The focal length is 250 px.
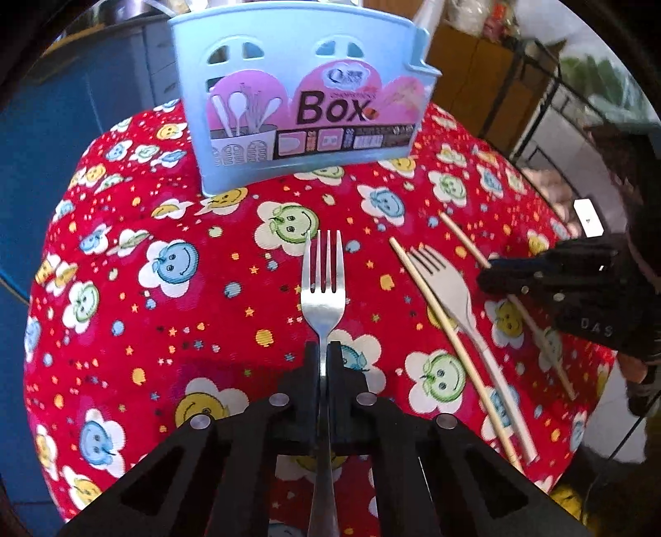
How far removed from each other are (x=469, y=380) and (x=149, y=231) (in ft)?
0.752

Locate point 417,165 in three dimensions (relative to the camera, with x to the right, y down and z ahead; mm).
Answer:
(83, -106, 202)

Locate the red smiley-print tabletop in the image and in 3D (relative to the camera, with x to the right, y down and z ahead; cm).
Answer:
(123, 351), at (-11.1, 3.8, 10.5)

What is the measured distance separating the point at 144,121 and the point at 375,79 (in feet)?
1.023

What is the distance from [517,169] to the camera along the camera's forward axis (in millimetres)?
329

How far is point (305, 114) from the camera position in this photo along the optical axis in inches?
5.43

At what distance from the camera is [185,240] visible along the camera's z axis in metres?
0.135

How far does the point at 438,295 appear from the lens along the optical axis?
140 mm

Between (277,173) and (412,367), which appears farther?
(277,173)

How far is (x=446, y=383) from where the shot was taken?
0.392 feet

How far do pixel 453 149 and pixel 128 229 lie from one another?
1.147ft

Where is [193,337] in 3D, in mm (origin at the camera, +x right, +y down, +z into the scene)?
(-68, 28, 117)

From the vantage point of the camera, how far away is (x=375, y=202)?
0.574 feet

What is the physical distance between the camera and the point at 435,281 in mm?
145

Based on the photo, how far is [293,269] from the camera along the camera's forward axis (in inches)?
5.65

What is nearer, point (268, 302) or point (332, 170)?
point (268, 302)

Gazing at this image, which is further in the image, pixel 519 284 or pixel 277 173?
pixel 277 173

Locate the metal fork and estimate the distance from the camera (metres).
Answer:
[323,307], 0.133 metres

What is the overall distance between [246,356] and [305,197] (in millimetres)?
104
